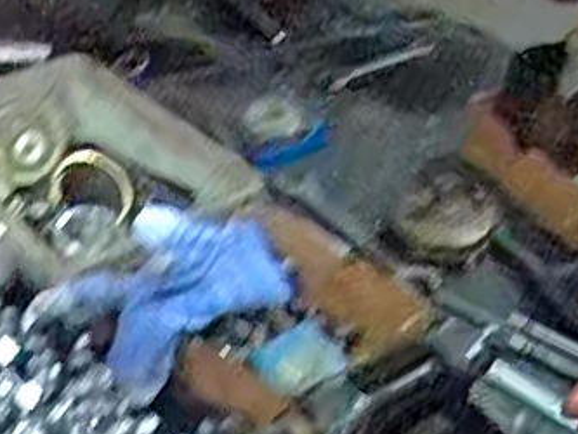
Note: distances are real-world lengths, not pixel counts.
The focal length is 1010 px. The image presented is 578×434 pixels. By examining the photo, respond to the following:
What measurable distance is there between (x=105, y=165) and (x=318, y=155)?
0.690 feet

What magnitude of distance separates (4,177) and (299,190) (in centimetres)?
24.9

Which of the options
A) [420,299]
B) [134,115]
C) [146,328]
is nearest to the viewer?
[146,328]

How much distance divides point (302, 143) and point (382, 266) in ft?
0.518

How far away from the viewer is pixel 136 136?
0.822 m

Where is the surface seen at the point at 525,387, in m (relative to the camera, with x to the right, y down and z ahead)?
(0.151, 0.110, 0.662)

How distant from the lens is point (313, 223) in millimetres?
760

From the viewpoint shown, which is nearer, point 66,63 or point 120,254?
point 120,254

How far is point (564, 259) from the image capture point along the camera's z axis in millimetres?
766

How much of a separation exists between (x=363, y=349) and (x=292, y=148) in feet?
0.893

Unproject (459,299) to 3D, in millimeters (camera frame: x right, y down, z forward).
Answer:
(121, 59, 729)

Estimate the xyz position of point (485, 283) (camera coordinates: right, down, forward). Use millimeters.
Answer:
(143, 49, 749)

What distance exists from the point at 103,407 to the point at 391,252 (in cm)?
26.1

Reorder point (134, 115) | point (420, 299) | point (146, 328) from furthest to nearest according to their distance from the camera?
point (134, 115)
point (420, 299)
point (146, 328)

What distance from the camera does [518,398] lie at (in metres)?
0.659

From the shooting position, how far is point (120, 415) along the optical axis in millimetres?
599

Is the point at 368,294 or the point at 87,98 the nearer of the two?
the point at 368,294

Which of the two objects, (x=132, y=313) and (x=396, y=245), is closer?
(x=132, y=313)

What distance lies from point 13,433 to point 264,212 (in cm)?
25.8

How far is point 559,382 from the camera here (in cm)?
67.0

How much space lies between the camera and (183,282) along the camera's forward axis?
0.619 metres

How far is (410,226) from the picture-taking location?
0.769m

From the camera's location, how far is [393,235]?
2.509ft
